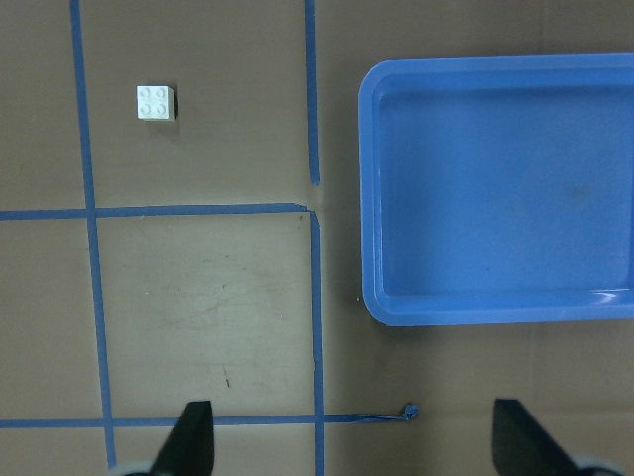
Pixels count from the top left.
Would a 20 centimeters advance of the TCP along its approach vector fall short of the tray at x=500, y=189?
yes
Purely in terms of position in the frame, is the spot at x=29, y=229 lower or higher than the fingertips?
higher
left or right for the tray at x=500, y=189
right
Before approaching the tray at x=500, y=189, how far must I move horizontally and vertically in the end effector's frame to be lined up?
17.7 centimeters right and 7.3 centimeters up
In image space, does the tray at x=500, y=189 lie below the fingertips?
no
